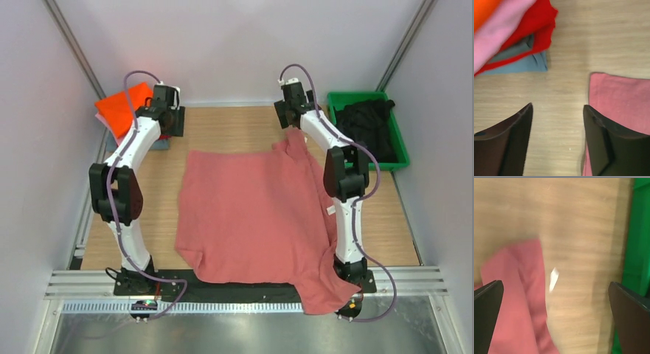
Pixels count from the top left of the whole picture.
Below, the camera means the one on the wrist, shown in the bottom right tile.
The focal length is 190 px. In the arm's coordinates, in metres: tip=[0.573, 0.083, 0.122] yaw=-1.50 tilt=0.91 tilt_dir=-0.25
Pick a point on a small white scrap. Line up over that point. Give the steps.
Small white scrap: pixel (553, 278)
Where the gripper would land: (527, 275)
Offset right in the image ≈ 0.037 m
Offset up in the image ≈ -0.007 m
Image right, in the arm's axes = (cos(yaw), sin(yaw)) = (cos(-1.50), sin(-1.50)) = (0.071, -0.997)
Image up, in the arm's axes = (-sin(yaw), cos(yaw)) = (0.997, 0.071)
Move = offset right * image right + offset up * image up = 0.037 * (0.071, -0.997) + (-0.007) * (0.997, 0.071) = (-0.004, -0.037) m
Target = tip + move = (0.573, 0.083) + (-0.004, -0.037) = (0.569, 0.046) m
Distance to move = sqrt((-0.004)^2 + (-0.037)^2) = 0.037 m
Lined up before moving (within 0.02 m)? 0.037 >= 0.02, so no
